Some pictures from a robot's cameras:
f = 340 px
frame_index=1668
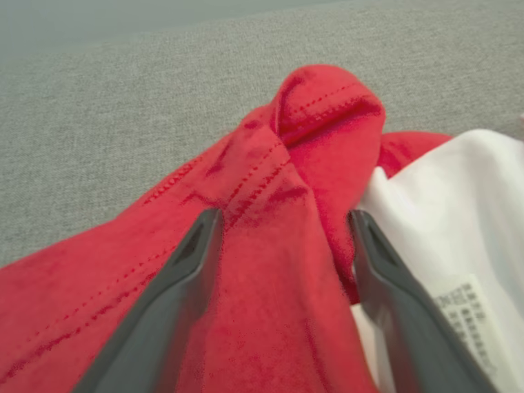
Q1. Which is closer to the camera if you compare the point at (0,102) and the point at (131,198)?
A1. The point at (131,198)

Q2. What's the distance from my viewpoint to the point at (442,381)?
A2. 6 cm

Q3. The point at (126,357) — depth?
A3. 6 cm

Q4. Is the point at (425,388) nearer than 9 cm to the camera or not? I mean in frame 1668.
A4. Yes

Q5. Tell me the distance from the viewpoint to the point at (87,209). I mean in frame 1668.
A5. 14 cm

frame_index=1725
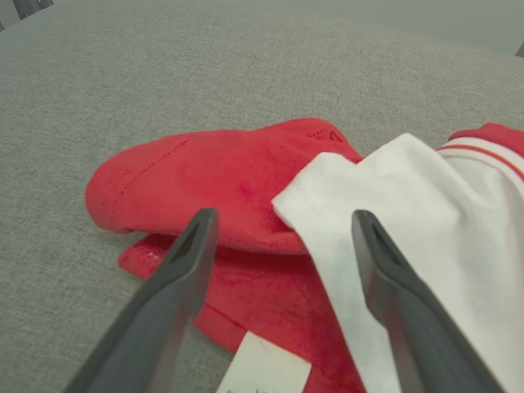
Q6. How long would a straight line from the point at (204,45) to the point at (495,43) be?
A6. 57 cm

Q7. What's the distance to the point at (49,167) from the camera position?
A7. 18 cm

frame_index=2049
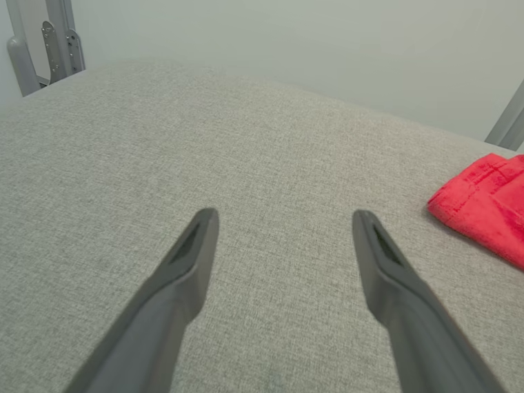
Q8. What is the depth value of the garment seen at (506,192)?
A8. 27 cm

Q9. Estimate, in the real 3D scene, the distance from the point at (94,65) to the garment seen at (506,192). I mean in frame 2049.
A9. 91 cm

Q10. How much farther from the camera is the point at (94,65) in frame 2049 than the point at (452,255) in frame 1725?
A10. 72 cm

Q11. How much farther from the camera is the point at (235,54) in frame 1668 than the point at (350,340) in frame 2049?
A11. 4 cm

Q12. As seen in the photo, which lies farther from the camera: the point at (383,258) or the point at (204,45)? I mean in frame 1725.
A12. The point at (204,45)

